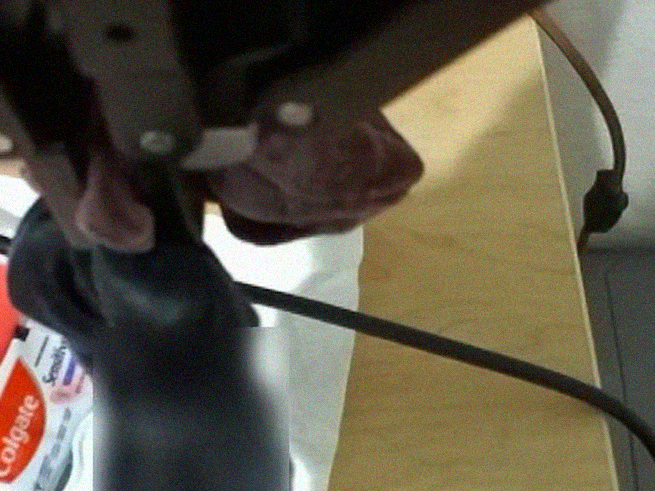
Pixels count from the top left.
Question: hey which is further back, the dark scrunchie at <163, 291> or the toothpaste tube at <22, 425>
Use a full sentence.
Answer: Looking at the dark scrunchie at <163, 291> and the toothpaste tube at <22, 425>, the one further back is the toothpaste tube.

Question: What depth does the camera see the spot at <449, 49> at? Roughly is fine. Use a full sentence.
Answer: The spot at <449, 49> sits 4 in from the camera.

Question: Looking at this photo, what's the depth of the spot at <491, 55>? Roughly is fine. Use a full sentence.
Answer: The camera is separated from the spot at <491, 55> by 17 in.

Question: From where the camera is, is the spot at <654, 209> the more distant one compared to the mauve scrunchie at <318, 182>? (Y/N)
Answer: Y

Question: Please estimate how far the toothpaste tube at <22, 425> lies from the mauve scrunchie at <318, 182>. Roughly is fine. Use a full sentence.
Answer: The toothpaste tube at <22, 425> and the mauve scrunchie at <318, 182> are 8 in apart.

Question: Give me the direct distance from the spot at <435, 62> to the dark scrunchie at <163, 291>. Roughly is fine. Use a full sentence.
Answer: The straight-line distance between the spot at <435, 62> and the dark scrunchie at <163, 291> is 3 in.

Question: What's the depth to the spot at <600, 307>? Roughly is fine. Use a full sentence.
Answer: The camera depth at the spot at <600, 307> is 40 in.

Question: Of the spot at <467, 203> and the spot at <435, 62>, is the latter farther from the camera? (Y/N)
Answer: N

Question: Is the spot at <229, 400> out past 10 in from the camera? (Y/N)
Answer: N

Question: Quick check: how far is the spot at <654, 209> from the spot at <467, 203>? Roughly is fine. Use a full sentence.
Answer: The distance of the spot at <654, 209> from the spot at <467, 203> is about 30 in.

